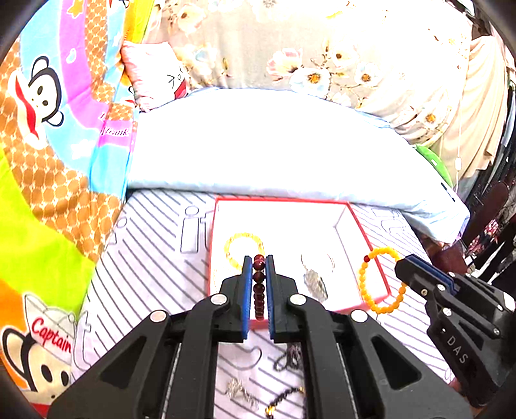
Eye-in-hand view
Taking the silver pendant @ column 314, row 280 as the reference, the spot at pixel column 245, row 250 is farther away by 42 millimetres.
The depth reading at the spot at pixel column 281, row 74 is 881 millimetres.
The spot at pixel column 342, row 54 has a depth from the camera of 735 millimetres.
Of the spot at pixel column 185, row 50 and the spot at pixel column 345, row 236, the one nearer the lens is the spot at pixel column 345, row 236.
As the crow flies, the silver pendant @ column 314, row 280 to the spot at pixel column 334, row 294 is 42 millimetres.
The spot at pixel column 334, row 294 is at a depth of 266 millimetres.
